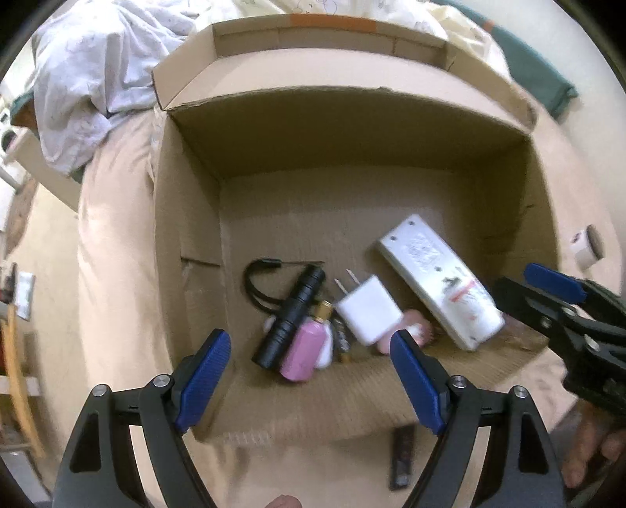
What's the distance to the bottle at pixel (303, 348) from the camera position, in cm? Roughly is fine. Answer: 16
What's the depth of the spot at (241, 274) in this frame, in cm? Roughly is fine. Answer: 20
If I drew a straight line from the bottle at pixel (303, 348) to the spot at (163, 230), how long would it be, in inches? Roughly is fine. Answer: 5
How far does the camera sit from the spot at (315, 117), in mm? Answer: 129
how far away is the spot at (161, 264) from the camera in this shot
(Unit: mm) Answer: 96
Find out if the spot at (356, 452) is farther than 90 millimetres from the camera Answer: Yes.
